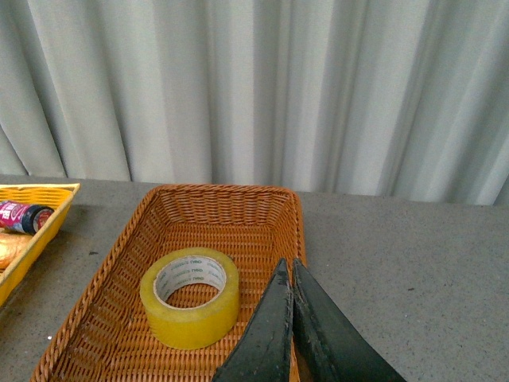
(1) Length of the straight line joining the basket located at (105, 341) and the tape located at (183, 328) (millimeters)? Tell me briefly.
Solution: Just about 92 millimetres.
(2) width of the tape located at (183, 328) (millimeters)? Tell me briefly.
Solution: 104 millimetres or so.
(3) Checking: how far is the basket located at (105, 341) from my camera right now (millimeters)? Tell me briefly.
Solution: 336 millimetres.
